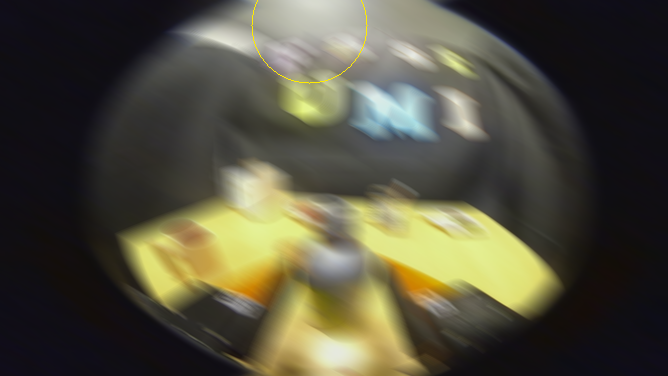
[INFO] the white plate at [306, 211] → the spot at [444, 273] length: 47 cm.
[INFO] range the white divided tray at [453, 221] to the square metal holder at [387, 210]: 22 cm.
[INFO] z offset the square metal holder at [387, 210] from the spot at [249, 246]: 11 cm.
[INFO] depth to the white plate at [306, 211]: 58 cm.
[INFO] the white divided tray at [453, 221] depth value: 43 cm.
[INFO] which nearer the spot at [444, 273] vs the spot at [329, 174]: The spot at [444, 273].
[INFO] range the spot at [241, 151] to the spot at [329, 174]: 69 cm.
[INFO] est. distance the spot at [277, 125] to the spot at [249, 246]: 82 cm.
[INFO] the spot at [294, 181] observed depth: 94 cm.
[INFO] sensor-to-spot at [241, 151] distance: 103 cm.
